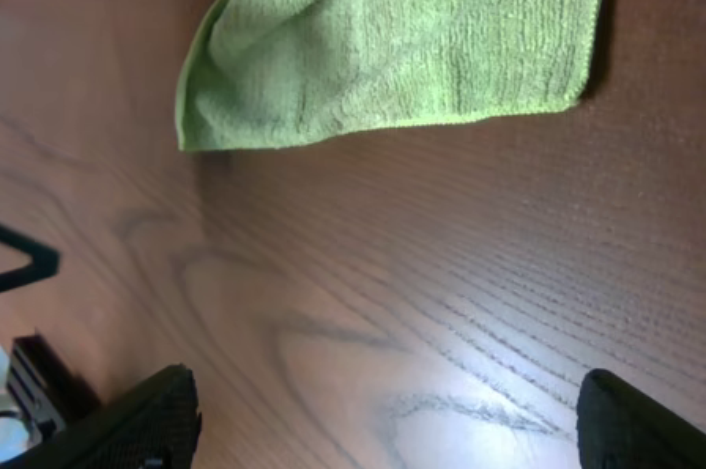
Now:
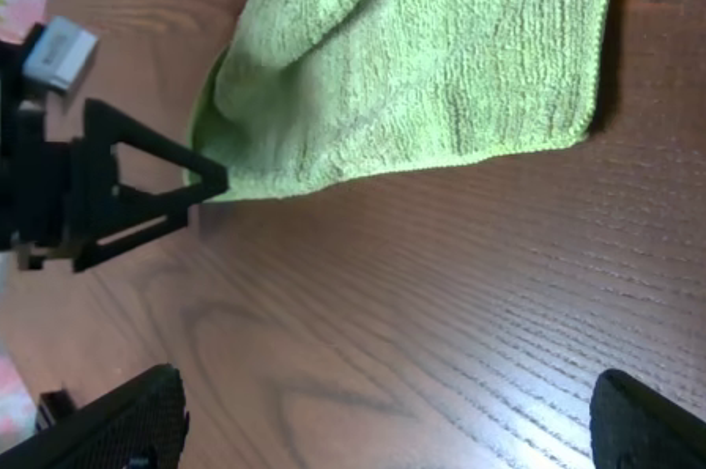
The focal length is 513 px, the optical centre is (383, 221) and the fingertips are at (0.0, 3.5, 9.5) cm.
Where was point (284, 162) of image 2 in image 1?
[282, 114]
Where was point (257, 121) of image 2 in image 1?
[254, 72]
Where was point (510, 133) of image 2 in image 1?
[507, 96]
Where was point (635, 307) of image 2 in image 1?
[611, 253]
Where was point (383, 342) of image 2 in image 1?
[378, 284]
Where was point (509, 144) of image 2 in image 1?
[507, 105]
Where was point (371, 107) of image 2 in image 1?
[372, 65]
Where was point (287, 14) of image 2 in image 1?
out of view
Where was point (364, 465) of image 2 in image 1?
[358, 394]
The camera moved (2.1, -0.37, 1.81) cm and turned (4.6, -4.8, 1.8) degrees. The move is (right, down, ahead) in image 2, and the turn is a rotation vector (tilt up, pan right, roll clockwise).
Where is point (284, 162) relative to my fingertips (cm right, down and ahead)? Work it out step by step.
In image 1: (282, 114)
Lens distortion: small
Without the rotation = (282, 114) rotated by (-4.6, 4.8, -1.8) degrees = (324, 160)
Parallax in x = 324 - 284 = 40 px
Pixels from centre = 324 - 383 = -59 px
Depth = (focal length × move right - pixels from centre × move ahead) / parallax = (513 × 2.1 - (-59) × 1.81) / 40 = (1077.3 - (-106.79)) / 40 = 1184.09 / 40 = 29.6 cm
Right of the camera = (x - centre x) × depth / focal length = (284 - 383) × 29.6 / 513 = -5.7 cm
Down from the camera = (y - centre y) × depth / focal length = (162 - 221) × 29.6 / 513 = -3.4 cm
From the fingertips = (right, down, depth) - fingertips = (-5.7, -3.4, 29.6) - (0.0, 3.5, 9.5) = (-5.7, -6.9, 20.1) cm
Is that point where the fingertips would close? no
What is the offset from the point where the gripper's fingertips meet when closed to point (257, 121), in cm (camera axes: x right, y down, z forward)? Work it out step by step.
In image 1: (254, 72)
Lens distortion: small
Without the rotation = (254, 72) rotated by (-4.6, 4.8, -1.8) degrees = (297, 121)
Parallax in x = 297 - 257 = 40 px
Pixels from centre = 297 - 383 = -86 px
Depth = (focal length × move right - pixels from centre × move ahead) / parallax = (513 × 2.1 - (-86) × 1.81) / 40 = (1077.3 - (-155.66)) / 40 = 1232.96 / 40 = 30.8 cm
Right of the camera = (x - centre x) × depth / focal length = (257 - 383) × 30.8 / 513 = -7.6 cm
Down from the camera = (y - centre y) × depth / focal length = (121 - 221) × 30.8 / 513 = -6.0 cm
From the fingertips = (right, down, depth) - fingertips = (-7.6, -6.0, 30.8) - (0.0, 3.5, 9.5) = (-7.6, -9.5, 21.3) cm
Is that point where the fingertips would close? no
